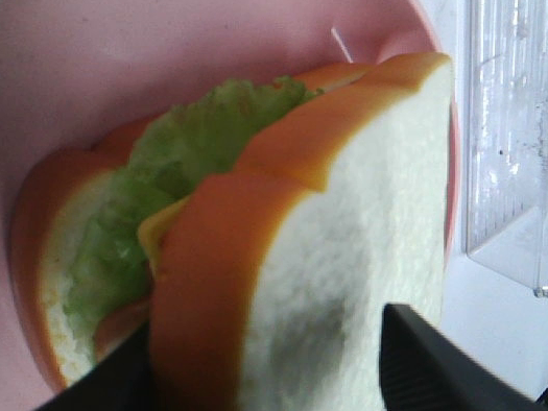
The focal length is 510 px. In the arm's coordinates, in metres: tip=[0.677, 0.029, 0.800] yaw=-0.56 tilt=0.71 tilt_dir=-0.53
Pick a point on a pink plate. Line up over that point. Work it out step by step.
Pink plate: pixel (68, 59)
Spot straight below the gripper: (280, 341)
Gap right in the picture ≈ -0.020 m
Gap up in the picture ≈ 0.060 m
Picture right, in the arm's axes = (cos(yaw), sin(yaw)) = (cos(-0.56), sin(-0.56)) = (0.847, -0.531)
Picture up, in the arm's axes = (-sin(yaw), cos(yaw)) = (0.531, 0.847)
Move = gap right × picture right + gap up × picture up = -0.020 × (0.847, -0.531) + 0.060 × (0.531, 0.847) = (0.015, 0.061) m
New position = tip + move = (0.677, 0.029) + (0.015, 0.061) = (0.692, 0.090) m
Length of the move = √(0.015² + 0.061²) = 0.063 m
Lined up before the move (within 0.02 m)? 0.063 ≥ 0.02, so no
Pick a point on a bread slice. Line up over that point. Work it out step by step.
Bread slice: pixel (288, 250)
Spot straight below the gripper: (280, 341)
Gap right in the picture ≈ -0.016 m
Gap up in the picture ≈ 0.036 m
Picture right, in the arm's axes = (cos(yaw), sin(yaw)) = (cos(-0.56), sin(-0.56)) = (0.847, -0.531)
Picture up, in the arm's axes = (-sin(yaw), cos(yaw)) = (0.531, 0.847)
Move = gap right × picture right + gap up × picture up = -0.016 × (0.847, -0.531) + 0.036 × (0.531, 0.847) = (0.006, 0.039) m
New position = tip + move = (0.677, 0.029) + (0.006, 0.039) = (0.683, 0.068) m
Length of the move = √(0.006² + 0.039²) = 0.039 m
Lined up before the move (within 0.02 m)? 0.039 ≥ 0.02, so no
